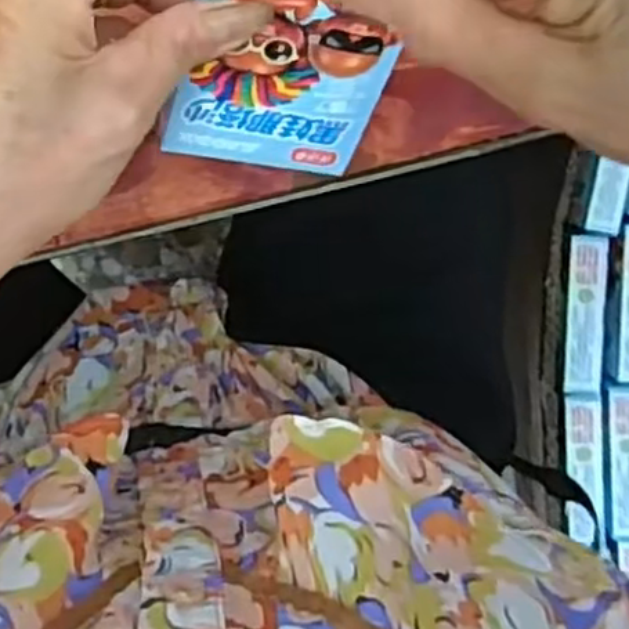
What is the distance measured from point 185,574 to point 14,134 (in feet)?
0.453

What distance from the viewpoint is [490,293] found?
22.16 inches

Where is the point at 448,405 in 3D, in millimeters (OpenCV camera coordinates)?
(78, 52, 582)

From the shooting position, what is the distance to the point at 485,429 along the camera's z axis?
57.3 cm

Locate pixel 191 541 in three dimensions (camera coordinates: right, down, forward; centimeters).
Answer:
(-3.9, 6.9, 29.5)

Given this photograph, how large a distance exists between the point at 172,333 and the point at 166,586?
7.52 inches

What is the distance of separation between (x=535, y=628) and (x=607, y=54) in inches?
5.47

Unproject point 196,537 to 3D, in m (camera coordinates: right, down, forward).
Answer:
(-0.038, 0.068, 0.299)

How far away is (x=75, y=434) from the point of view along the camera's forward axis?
0.305m

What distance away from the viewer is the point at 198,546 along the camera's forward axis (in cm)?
29.2

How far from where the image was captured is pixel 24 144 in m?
0.223

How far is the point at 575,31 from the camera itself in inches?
8.39

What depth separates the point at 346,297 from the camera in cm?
59.3

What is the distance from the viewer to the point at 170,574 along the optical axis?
0.913ft

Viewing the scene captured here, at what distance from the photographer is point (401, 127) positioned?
40.1cm

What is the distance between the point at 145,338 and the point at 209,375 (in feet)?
0.135

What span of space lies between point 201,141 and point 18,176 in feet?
0.279
